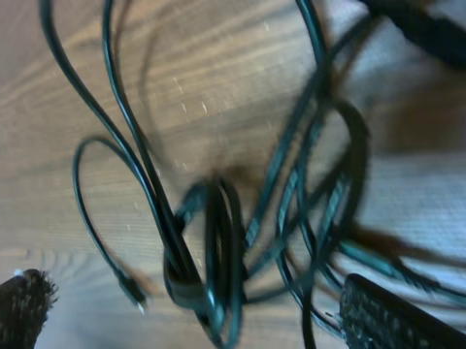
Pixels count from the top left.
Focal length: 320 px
The gap from the gripper tips to the black plug at x=449, y=43 is around 0.113 m.
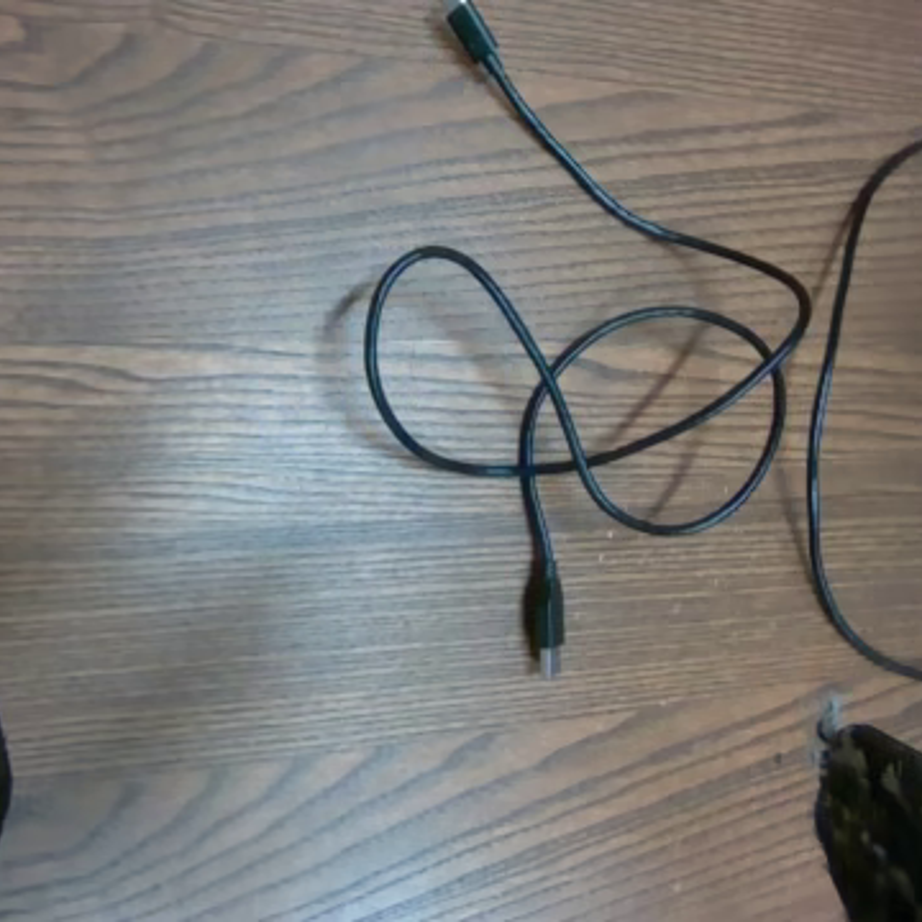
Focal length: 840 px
The gap from the gripper tips to the small plug at x=544, y=592 is around 0.264 m.
